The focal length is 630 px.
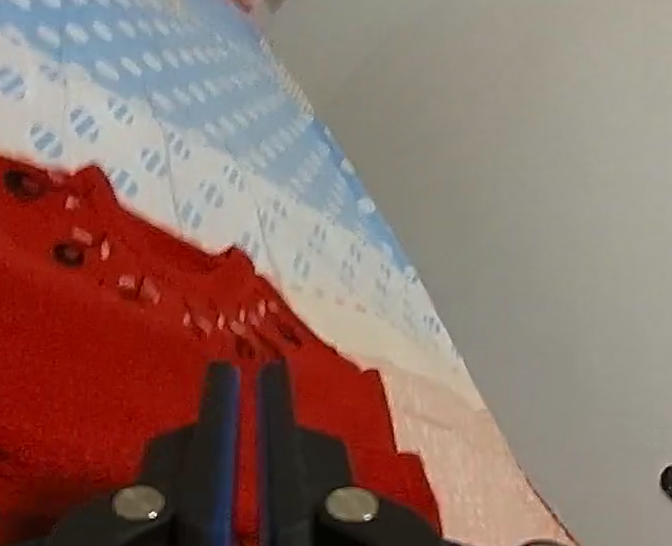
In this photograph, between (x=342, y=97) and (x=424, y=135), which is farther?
(x=342, y=97)

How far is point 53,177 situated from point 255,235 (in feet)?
0.813

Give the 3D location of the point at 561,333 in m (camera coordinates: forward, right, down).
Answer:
(1.530, 0.581, 0.160)

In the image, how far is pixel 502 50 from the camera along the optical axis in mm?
1846

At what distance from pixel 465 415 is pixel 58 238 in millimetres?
550

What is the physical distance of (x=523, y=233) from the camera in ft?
5.465

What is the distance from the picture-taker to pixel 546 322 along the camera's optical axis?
1.563m

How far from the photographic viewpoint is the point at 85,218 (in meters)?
0.372

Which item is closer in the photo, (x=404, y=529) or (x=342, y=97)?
(x=404, y=529)

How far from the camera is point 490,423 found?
0.806 meters

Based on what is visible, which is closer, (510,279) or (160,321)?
(160,321)

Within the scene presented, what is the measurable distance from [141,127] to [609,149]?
140.4 cm

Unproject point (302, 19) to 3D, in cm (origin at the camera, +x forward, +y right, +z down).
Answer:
(202.7, -10.0, -86.7)

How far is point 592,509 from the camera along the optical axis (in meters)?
1.365

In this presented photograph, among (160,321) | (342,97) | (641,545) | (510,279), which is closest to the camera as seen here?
(160,321)

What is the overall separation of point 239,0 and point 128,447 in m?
1.297

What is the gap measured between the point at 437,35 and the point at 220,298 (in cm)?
183.2

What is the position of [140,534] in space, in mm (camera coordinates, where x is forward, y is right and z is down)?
(70, -23, 33)

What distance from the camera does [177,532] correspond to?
0.239 feet

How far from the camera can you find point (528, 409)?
1531 millimetres

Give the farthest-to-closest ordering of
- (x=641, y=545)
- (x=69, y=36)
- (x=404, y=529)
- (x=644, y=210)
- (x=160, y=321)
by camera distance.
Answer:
(x=644, y=210), (x=641, y=545), (x=69, y=36), (x=160, y=321), (x=404, y=529)

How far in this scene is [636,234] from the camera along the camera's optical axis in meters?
1.468

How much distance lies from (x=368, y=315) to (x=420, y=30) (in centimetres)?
167.3
